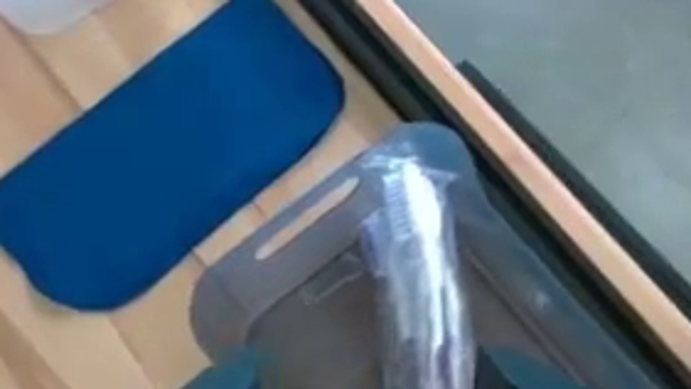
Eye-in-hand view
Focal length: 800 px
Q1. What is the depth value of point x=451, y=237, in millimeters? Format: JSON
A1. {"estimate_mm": 352}

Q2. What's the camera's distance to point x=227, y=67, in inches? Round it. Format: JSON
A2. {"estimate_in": 17}

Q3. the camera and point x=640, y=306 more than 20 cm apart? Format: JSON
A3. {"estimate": true}

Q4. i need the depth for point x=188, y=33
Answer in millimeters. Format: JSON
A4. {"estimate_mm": 450}

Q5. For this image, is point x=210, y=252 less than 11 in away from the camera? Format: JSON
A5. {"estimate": false}

